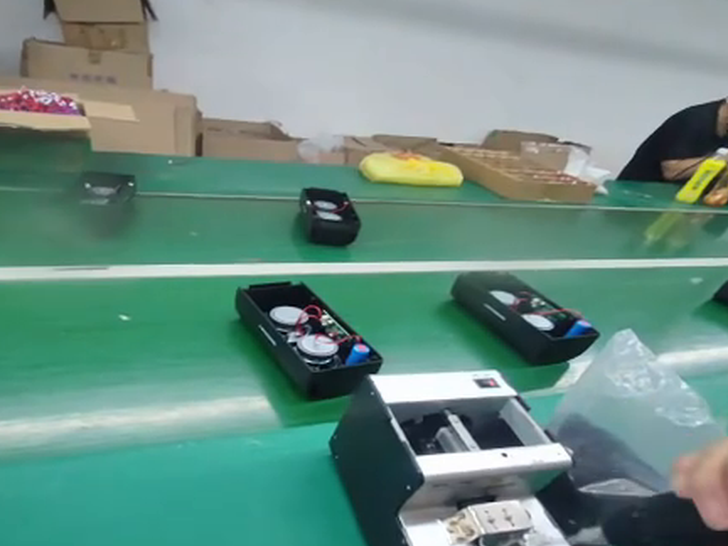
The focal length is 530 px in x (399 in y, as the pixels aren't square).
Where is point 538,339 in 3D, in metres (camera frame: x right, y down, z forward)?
(0.250, 0.134, 0.799)

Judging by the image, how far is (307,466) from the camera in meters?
0.473

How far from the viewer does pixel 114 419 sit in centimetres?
50.2

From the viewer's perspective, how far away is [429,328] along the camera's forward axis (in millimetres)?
770

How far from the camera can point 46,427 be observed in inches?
18.53

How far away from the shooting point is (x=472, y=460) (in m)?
0.360

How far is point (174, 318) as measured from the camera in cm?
67.3

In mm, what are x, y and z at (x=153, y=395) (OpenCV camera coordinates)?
(-235, 181, 546)

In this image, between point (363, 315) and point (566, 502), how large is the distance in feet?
1.287

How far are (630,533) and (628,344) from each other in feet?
0.867

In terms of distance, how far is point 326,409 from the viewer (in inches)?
21.99

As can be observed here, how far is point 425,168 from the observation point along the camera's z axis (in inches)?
60.26

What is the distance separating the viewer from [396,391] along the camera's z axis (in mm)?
412

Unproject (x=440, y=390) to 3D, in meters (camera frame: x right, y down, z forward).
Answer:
(0.061, 0.128, 0.427)
